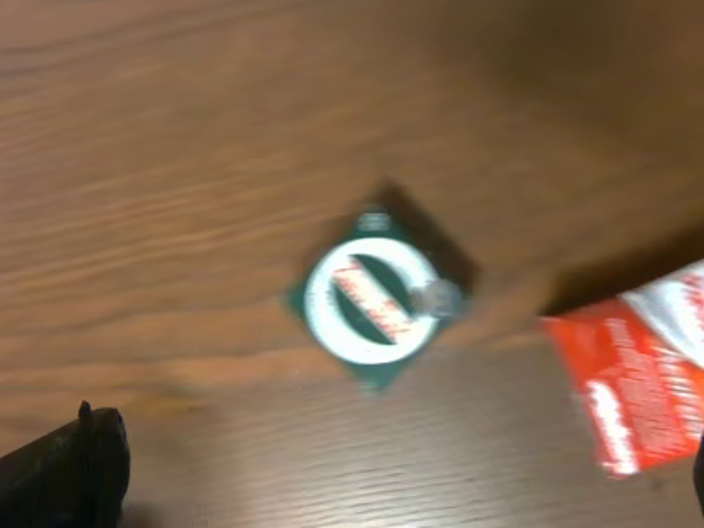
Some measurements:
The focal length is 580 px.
The surface at (x=480, y=112) sits 0.276 meters from the camera.
The straight-line distance between the surface at (x=214, y=349) and the surface at (x=440, y=77) is 0.180 meters.
Between the surface at (x=384, y=294) and the surface at (x=214, y=349), the one more in the foreground is the surface at (x=384, y=294).
The surface at (x=171, y=459) lies at a distance from the surface at (x=384, y=294) of about 0.148 meters.
Seen from the camera, the surface at (x=592, y=379) lies at a depth of 0.225 meters.
Measured in 3D, the distance from the surface at (x=404, y=472) to the surface at (x=592, y=379) is 0.104 meters.
